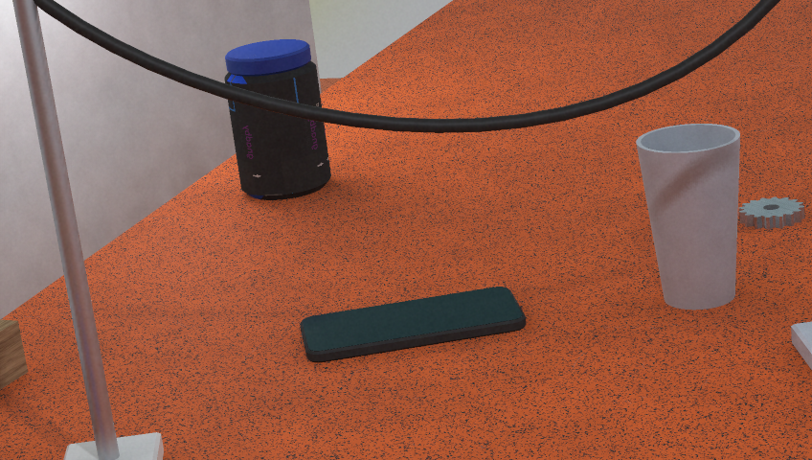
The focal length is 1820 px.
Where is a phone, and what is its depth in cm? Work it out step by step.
Pixel: (411, 324)
Edge pixels: (303, 341), (519, 306)
Size in the image = sqrt((519 - 303)**2 + (341 - 306)**2) = 219 px
Physical size ~ 14.6 cm
Depth = focal length * physical size / size in the image = 1820 * 14.6 / 219 = 121.3 cm
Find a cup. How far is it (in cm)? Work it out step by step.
Pixel: (693, 210)
Edge pixels: (687, 124), (687, 309)
Size in the image = 309 - 124 = 185 px
Physical size ~ 12.4 cm
Depth = focal length * physical size / size in the image = 1820 * 12.4 / 185 = 122.0 cm
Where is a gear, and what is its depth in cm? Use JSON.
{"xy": [772, 213], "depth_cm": 133.8}
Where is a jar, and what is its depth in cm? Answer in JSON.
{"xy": [274, 138], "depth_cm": 153.0}
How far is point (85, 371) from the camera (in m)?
1.027
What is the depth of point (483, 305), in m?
1.231
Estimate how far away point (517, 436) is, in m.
1.045
